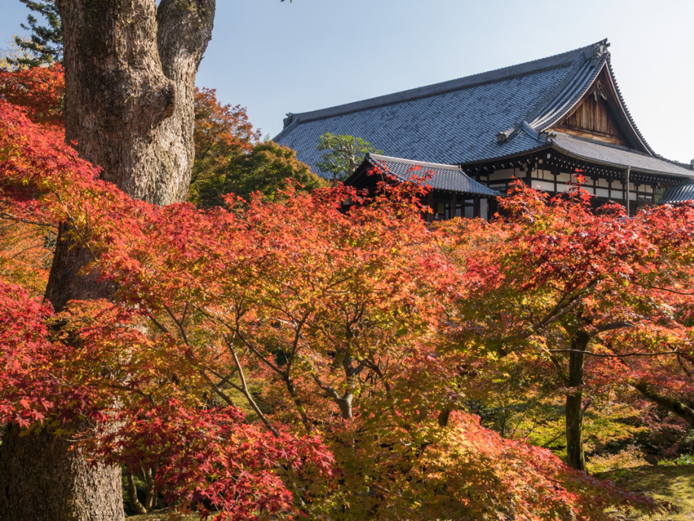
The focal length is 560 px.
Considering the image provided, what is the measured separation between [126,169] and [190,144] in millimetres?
1141

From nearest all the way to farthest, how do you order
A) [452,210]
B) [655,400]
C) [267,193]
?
[655,400]
[267,193]
[452,210]

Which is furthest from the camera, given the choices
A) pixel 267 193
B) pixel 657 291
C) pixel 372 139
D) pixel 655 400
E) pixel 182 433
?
pixel 372 139

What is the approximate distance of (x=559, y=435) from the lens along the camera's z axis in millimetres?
10207

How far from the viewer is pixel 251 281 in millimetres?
4578

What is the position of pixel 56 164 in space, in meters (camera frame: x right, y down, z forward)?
(-2.51, -0.83, 4.79)

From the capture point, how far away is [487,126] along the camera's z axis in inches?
955

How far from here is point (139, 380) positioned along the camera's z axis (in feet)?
13.3

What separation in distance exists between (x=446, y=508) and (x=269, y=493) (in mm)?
1511

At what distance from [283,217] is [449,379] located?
9.30ft

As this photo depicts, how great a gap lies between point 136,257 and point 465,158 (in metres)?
18.8

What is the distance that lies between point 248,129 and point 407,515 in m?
14.7

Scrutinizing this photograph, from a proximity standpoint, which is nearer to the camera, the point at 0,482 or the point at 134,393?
the point at 134,393

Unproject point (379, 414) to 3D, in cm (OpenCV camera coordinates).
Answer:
(25, 120, 438)

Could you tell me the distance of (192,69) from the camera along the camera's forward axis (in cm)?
757

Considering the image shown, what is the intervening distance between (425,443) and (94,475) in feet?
12.0

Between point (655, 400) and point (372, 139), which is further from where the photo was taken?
point (372, 139)

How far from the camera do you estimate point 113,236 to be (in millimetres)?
4560

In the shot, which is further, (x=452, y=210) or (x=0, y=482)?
(x=452, y=210)

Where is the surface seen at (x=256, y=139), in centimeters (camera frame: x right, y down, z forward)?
(-280, -374, 1726)

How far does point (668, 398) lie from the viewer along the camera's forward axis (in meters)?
8.77

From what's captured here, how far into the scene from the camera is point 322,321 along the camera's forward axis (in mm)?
5640

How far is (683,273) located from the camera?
5.92 m
